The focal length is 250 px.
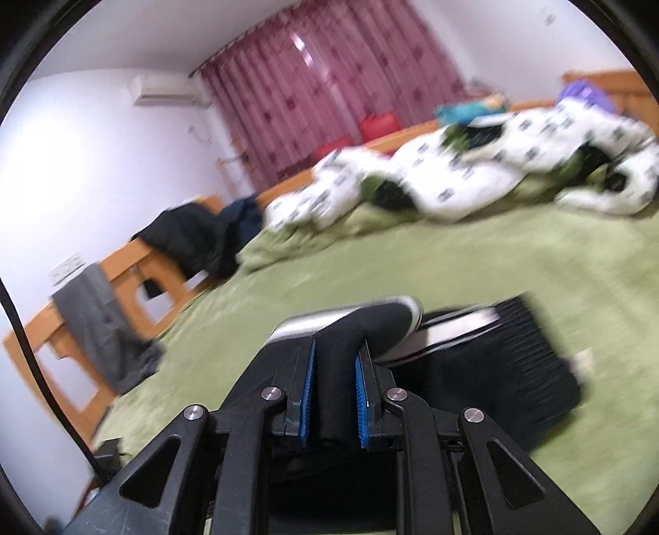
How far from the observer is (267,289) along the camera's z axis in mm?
728

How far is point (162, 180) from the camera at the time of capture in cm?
158.4

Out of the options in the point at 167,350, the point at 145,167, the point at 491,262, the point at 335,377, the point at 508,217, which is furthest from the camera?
the point at 145,167

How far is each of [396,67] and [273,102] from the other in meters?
1.231

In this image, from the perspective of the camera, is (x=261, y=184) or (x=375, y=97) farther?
(x=261, y=184)

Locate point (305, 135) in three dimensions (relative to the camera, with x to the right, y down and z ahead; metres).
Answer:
(-0.276, -1.392, 2.145)

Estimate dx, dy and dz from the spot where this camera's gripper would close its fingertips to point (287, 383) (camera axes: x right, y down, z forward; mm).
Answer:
(-19, 2, -41)

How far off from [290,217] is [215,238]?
0.430 metres

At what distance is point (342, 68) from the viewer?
174.0 centimetres

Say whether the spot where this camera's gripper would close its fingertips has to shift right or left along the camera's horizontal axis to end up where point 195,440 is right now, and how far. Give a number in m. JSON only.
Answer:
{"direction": "left", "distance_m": 0.040}

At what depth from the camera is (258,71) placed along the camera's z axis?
1.841 metres

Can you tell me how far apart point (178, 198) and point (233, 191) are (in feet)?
2.628

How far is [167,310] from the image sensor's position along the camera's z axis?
903mm

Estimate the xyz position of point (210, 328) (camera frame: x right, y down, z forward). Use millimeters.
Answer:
(-361, 141, 668)

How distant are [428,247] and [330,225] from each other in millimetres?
368

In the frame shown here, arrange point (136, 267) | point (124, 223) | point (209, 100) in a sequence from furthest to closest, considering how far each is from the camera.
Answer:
point (209, 100), point (124, 223), point (136, 267)

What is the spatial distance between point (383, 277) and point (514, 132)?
0.507 m

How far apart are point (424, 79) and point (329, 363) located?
2.562 metres

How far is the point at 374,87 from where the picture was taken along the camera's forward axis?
5.882ft

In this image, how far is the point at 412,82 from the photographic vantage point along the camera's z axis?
1.704 metres

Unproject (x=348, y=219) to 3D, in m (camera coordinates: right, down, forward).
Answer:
(0.042, -0.187, 0.765)

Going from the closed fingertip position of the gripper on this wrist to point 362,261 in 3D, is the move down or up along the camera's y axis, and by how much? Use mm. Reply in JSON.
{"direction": "up", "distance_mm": 82}

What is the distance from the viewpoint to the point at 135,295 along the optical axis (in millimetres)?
742

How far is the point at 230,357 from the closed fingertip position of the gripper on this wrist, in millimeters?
434

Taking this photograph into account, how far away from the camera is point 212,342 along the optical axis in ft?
1.908

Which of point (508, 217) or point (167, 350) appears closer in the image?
point (508, 217)
